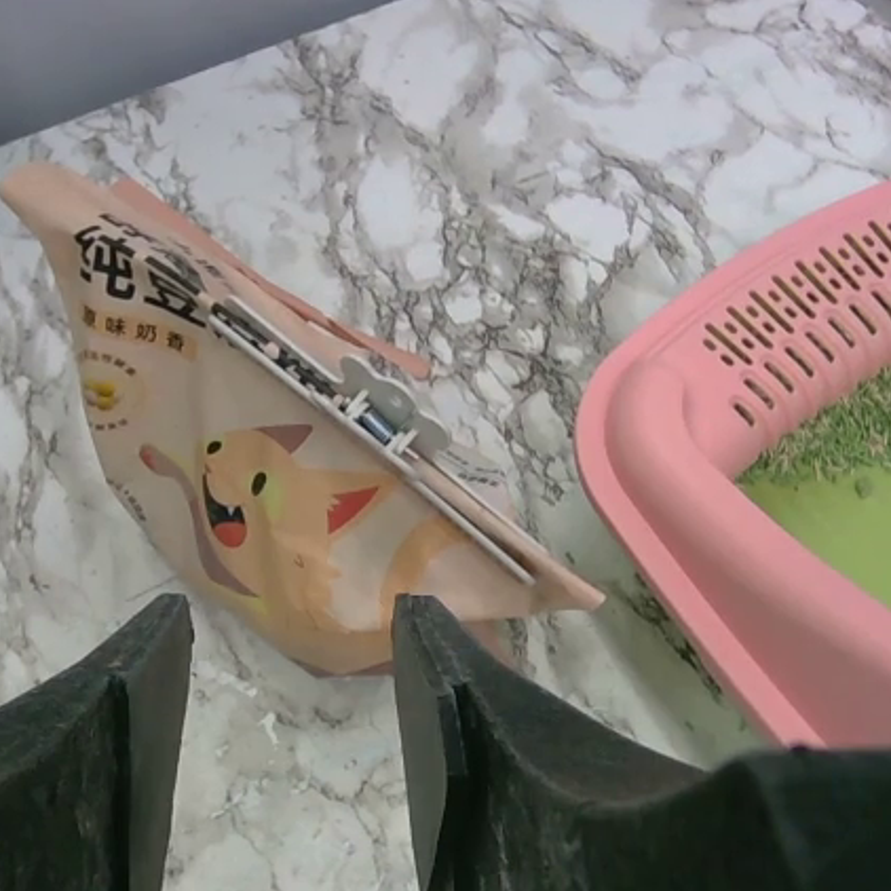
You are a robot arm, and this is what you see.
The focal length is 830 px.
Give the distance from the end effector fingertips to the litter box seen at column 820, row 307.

317 millimeters

